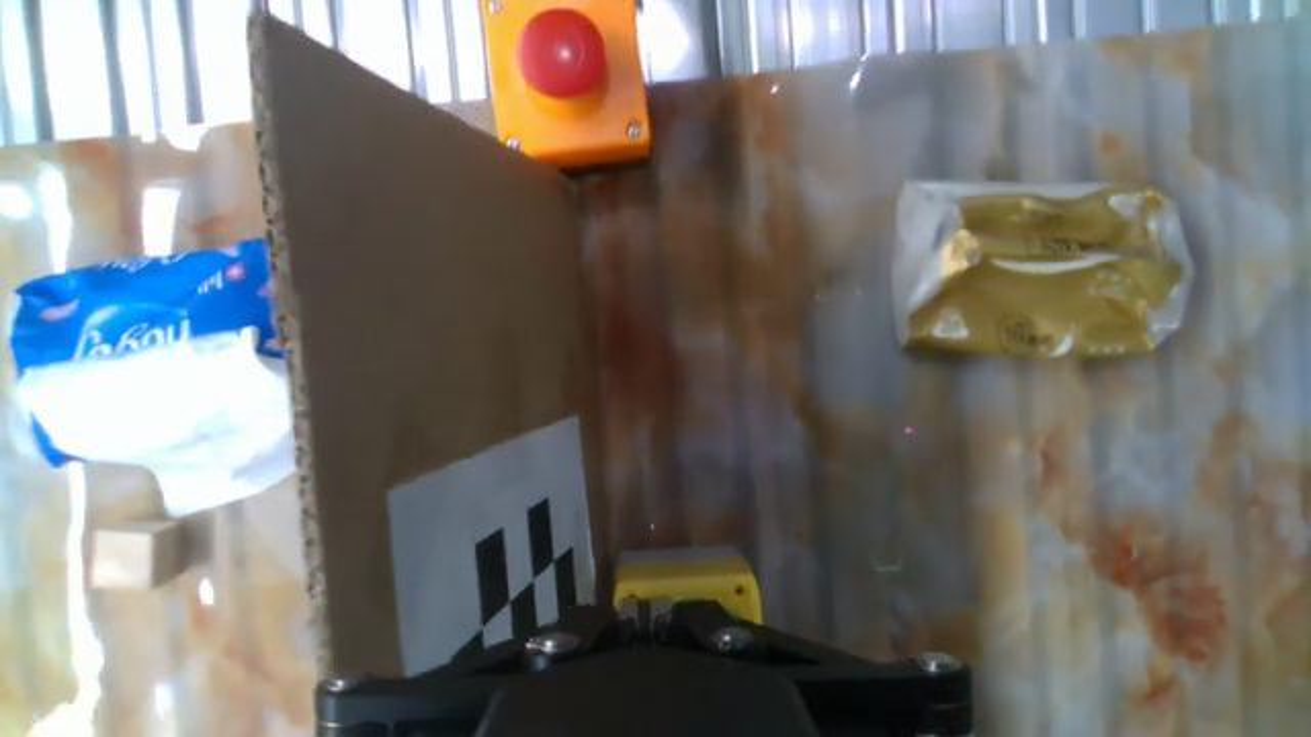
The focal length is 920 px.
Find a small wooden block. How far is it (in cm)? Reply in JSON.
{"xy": [138, 551], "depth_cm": 47.5}
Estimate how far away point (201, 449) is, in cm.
46.7
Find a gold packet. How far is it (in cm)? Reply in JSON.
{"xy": [1039, 269], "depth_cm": 48.1}
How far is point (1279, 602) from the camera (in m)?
0.524
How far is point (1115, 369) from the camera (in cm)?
51.6
